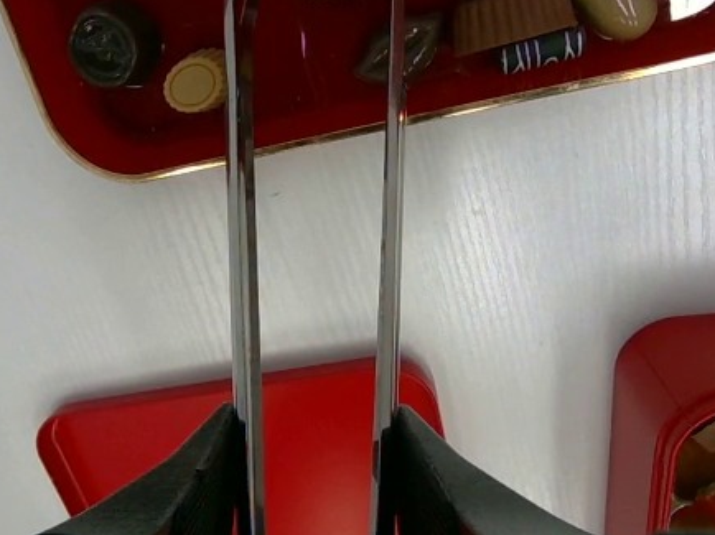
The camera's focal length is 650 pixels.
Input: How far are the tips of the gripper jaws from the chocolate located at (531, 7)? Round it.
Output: around 14 centimetres
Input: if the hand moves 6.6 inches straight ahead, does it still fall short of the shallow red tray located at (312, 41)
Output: no
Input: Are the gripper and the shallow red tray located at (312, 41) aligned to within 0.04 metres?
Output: yes
